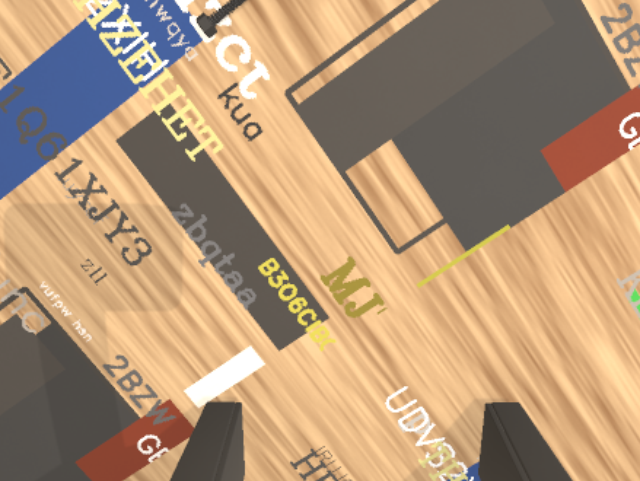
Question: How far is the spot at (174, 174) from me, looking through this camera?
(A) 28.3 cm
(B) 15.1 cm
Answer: B

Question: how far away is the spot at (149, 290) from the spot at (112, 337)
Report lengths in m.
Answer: 0.018 m

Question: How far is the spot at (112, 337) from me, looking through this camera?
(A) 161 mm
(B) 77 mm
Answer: A

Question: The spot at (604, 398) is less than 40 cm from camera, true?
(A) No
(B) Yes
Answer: B

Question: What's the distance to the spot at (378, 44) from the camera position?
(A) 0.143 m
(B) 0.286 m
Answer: A

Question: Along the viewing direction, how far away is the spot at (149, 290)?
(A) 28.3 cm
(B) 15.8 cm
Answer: B

